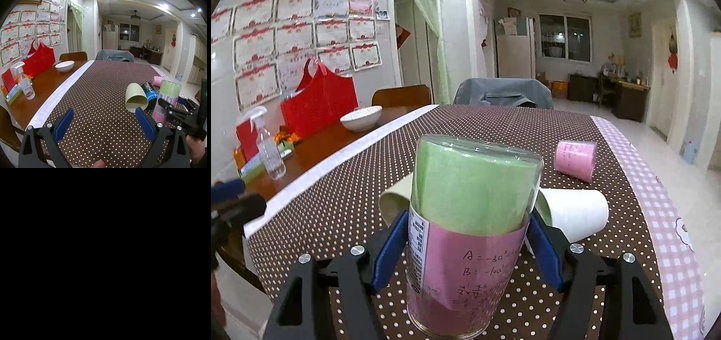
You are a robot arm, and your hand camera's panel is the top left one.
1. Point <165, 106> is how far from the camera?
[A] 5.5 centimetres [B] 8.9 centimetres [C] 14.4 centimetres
C
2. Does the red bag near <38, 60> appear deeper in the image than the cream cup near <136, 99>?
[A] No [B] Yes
B
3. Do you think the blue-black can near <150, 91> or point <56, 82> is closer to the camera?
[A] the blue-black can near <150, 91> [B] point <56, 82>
A
